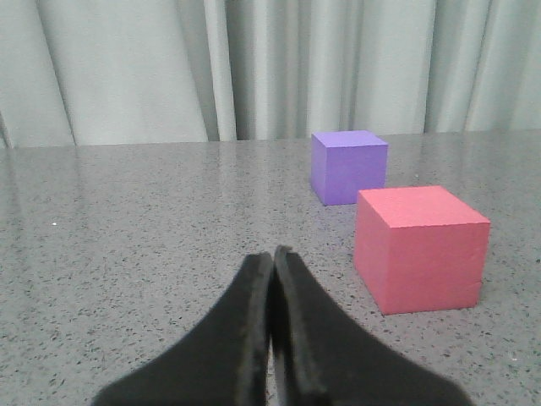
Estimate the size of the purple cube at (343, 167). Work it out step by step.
Real size: about 7.9 cm
Opposite edges: (311, 167), (385, 167)
Size in pixels = 385 - 311 = 74 px
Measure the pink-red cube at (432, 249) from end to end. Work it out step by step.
Real size: about 8.3 cm
Opposite edges: (354, 249), (485, 249)
Size in pixels = 485 - 354 = 131 px
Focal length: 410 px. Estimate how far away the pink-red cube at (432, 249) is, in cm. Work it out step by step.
Distance = focal length * real size / size in pixels = 410 * 8.3 / 131 = 26.0 cm
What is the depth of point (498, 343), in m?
0.23
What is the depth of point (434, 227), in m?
0.23
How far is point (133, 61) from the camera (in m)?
0.60
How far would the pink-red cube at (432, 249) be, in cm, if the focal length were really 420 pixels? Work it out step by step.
Distance = focal length * real size / size in pixels = 420 * 8.3 / 131 = 26.6 cm
